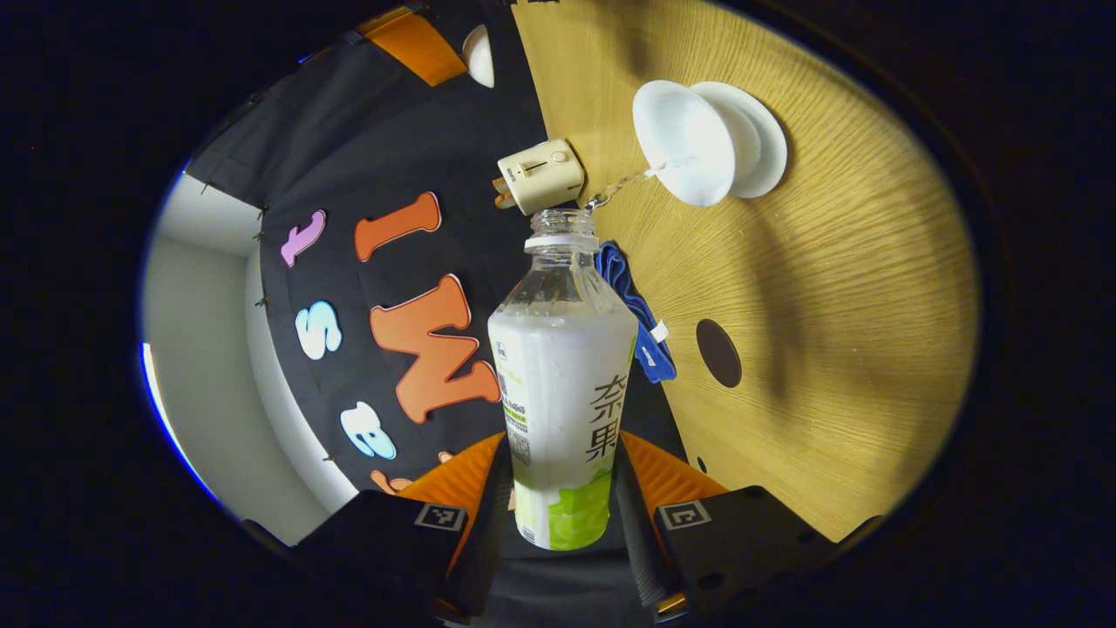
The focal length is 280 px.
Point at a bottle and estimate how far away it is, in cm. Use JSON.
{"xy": [563, 325], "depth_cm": 8.5}
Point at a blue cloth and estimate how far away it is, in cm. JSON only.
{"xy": [652, 354], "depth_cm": 56.7}
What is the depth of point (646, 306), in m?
0.527
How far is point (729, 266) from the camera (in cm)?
21.5
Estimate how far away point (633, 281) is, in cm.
55.3
